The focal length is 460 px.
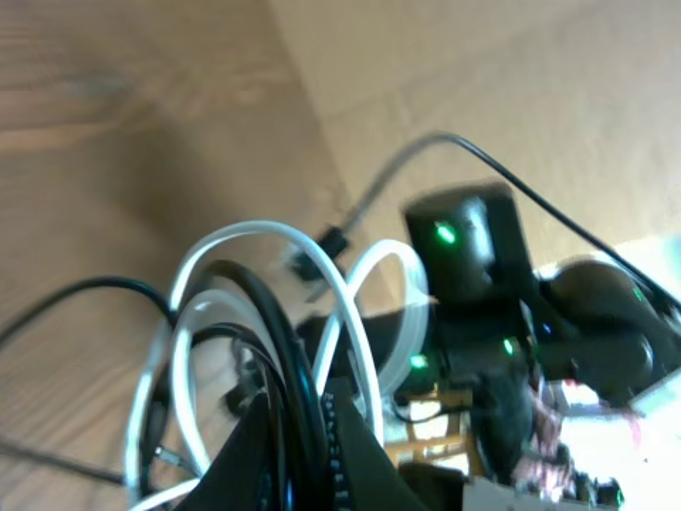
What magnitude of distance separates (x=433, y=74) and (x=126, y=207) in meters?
0.606

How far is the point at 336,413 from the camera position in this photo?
8.2cm

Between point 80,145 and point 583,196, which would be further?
point 583,196

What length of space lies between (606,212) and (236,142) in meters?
0.647

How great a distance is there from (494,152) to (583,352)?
2.025 ft

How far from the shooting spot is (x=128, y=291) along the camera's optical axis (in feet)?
1.143

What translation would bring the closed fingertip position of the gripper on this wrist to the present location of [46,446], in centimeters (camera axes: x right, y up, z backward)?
(-16.7, -8.0, -16.5)

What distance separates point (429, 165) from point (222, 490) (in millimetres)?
836

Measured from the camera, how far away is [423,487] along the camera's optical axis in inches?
15.84

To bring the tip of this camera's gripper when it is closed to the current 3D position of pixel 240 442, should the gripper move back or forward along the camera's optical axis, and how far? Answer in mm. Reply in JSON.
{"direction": "back", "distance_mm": 24}

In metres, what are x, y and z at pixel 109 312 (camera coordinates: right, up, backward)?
(-0.170, -0.042, -0.327)

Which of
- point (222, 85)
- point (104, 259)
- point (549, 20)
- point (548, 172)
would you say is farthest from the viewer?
point (548, 172)

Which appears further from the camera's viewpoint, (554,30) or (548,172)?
(548,172)

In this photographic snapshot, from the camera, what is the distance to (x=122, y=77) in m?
0.406

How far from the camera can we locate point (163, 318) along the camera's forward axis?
375mm

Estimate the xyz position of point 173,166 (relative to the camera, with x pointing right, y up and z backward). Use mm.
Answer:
(-163, 87, -438)

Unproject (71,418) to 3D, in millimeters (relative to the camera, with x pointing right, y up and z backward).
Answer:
(-171, -104, -279)

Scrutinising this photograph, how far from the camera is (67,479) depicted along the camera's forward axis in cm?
26.6

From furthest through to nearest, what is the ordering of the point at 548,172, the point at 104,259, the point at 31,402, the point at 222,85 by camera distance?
the point at 548,172
the point at 222,85
the point at 104,259
the point at 31,402

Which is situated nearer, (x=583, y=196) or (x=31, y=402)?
(x=31, y=402)

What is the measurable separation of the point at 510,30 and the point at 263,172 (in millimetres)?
472

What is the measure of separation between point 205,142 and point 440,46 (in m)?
0.478

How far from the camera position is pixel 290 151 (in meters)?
0.702

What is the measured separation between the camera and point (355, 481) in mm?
62

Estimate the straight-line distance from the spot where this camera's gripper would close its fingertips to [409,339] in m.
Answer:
0.213

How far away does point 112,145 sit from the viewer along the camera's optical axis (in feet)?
1.224

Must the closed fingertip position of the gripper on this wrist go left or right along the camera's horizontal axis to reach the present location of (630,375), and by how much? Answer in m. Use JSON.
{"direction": "right", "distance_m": 0.171}
